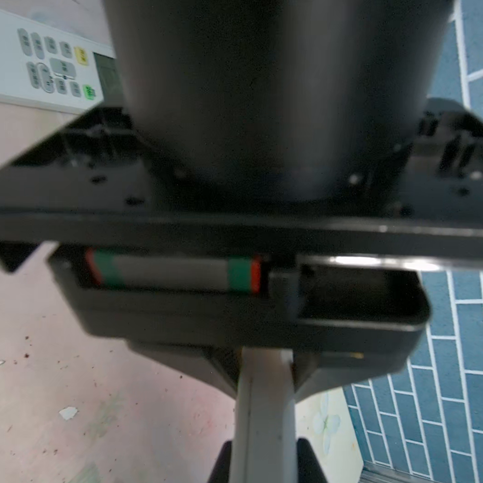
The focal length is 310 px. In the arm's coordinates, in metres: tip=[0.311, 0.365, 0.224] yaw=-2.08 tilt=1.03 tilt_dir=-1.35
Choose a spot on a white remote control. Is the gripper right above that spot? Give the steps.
White remote control: pixel (29, 63)
Where the gripper would land: (30, 382)
Offset right in the image ≈ -0.023 m
Offset up in the image ≈ 0.212 m
Image right, in the arm's axes = (cos(yaw), sin(yaw)) = (cos(-2.08), sin(-2.08)) = (-0.487, -0.873)
Image up, in the arm's axes = (-sin(yaw), cos(yaw)) = (0.873, -0.487)
Move = offset right × image right + offset up × image up = -0.023 × (-0.487, -0.873) + 0.212 × (0.873, -0.487) = (0.196, -0.083) m
New position = tip + move = (0.311, 0.365) + (0.196, -0.083) = (0.507, 0.282) m
Length of the move = √(0.196² + (-0.083)²) = 0.213 m
Lined up (within 0.02 m)? 0.213 ≥ 0.02, so no
